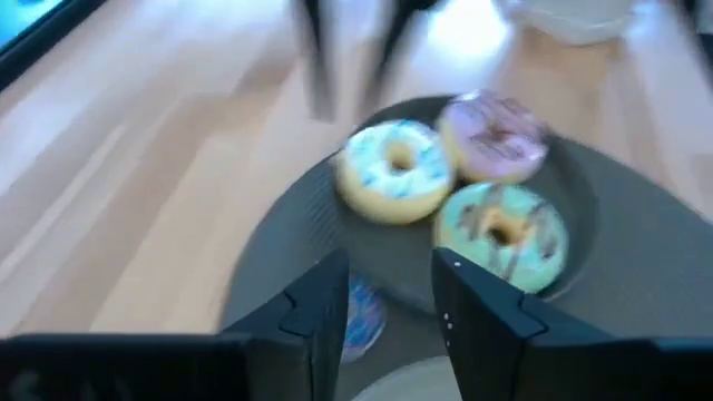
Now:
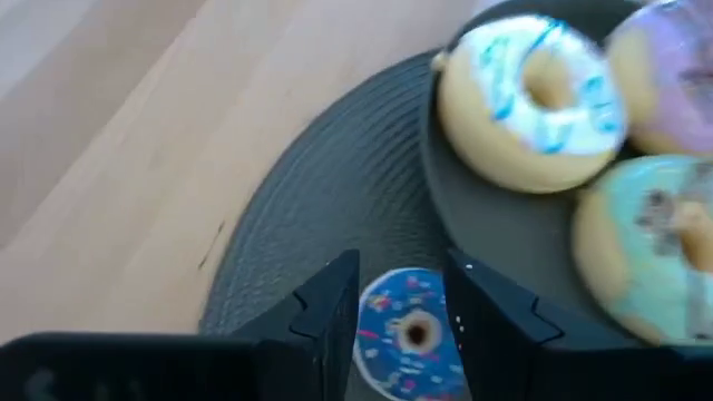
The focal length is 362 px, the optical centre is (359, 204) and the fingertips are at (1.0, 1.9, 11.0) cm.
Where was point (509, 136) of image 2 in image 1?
[374, 193]
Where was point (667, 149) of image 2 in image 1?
[479, 180]
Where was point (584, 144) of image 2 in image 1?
[421, 188]
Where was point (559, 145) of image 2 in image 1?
[405, 191]
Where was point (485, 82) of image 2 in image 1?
[358, 165]
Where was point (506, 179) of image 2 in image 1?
[383, 219]
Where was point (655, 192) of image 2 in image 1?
[466, 206]
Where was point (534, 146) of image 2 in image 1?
[389, 195]
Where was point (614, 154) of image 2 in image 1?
[447, 189]
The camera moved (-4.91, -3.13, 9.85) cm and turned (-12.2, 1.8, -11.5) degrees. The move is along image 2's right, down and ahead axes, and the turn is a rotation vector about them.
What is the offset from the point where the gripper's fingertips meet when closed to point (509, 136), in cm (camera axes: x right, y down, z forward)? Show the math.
Match in image 1: (374, 193)
Lens distortion: small
Without the rotation = (374, 193) rotated by (12.2, -1.8, 11.5) degrees = (373, 117)
Shift in x = 373 - 509 = -136 px
Pixels from centre = 373 - 359 = 14 px
Depth = (focal length * move right - pixels from centre * move ahead) / shift = (362 * (-4.91) - 14 * 9.85) / (-136) = (-1777.42 - 137.9) / (-136) = -1915.32 / (-136) = 14.1 cm
Right of the camera = (x - centre x) * depth / focal length = (509 - 359) * 14.1 / 362 = 5.8 cm
Down from the camera = (y - centre y) * depth / focal length = (136 - 204) * 14.1 / 362 = -2.6 cm
Offset = (right, down, depth) - fingertips = (5.8, -2.6, 14.1) - (1.0, 1.9, 11.0) = (4.8, -4.5, 3.1) cm
Between the fingers? no
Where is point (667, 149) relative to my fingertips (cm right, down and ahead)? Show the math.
Match in image 1: (479, 180)
Lens distortion: small
Without the rotation = (479, 180) rotated by (12.2, -1.8, 11.5) degrees = (480, 126)
Shift in x = 480 - 667 = -187 px
Pixels from centre = 480 - 359 = 121 px
Depth = (focal length * move right - pixels from centre * move ahead) / shift = (362 * (-4.91) - 121 * 9.85) / (-187) = (-1777.42 - 1191.85) / (-187) = -2969.27 / (-187) = 15.9 cm
Right of the camera ~ 13.8 cm
Down from the camera ~ -2.4 cm
Offset = (right, down, depth) - fingertips = (13.8, -2.4, 15.9) - (1.0, 1.9, 11.0) = (12.8, -4.3, 4.9) cm
Between the fingers? no
